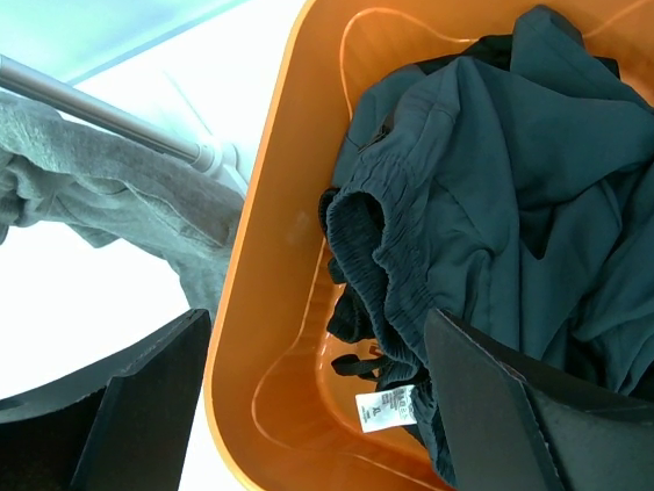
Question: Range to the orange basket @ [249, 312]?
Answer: Maybe 33.9cm.

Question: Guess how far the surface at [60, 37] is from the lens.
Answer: I'd estimate 65.8cm.

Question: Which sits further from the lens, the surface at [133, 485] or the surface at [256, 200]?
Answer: The surface at [256, 200] is deeper.

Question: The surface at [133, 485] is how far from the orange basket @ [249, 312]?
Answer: Approximately 25.2cm.

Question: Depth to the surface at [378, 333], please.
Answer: Depth: 26.9cm.

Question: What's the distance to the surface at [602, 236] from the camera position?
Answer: Its depth is about 26.4cm.

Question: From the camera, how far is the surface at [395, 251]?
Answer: It's 26.6cm away.

